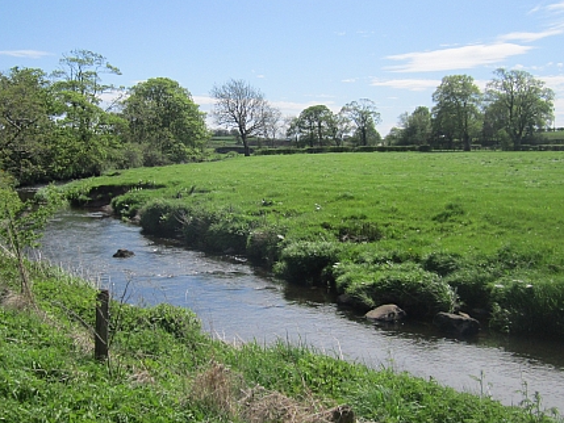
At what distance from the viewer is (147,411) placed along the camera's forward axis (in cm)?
637

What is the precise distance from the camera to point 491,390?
395 inches

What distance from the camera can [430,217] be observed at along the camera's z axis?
21.9 m

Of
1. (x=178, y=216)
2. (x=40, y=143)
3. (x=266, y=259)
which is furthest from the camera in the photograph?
(x=40, y=143)

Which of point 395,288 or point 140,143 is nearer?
point 395,288

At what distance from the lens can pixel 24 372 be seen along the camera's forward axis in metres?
6.71

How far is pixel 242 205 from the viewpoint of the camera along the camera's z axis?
27266 millimetres

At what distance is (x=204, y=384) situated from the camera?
23.2ft

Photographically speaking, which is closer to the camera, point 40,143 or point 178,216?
point 178,216

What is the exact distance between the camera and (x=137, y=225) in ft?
98.4

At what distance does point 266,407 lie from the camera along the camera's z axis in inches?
271

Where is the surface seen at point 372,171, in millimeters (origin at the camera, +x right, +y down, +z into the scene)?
(6197, -2753, 40612)

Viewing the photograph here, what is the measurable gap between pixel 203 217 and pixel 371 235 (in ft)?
26.9

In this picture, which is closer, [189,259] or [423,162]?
[189,259]

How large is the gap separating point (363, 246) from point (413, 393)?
11188mm

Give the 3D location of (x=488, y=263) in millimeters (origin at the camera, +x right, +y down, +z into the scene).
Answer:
(5570, 1408, 16207)

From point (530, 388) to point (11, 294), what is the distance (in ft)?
32.0

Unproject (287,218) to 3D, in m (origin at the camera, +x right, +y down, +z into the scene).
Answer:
(0.20, 0.29, 23.71)

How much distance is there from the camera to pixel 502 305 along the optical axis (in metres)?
14.2

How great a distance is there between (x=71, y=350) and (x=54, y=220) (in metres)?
25.9

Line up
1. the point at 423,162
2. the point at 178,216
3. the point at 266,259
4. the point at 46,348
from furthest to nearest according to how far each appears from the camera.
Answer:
the point at 423,162
the point at 178,216
the point at 266,259
the point at 46,348

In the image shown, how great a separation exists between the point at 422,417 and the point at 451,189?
21.6 m

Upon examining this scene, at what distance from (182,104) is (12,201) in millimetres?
63084
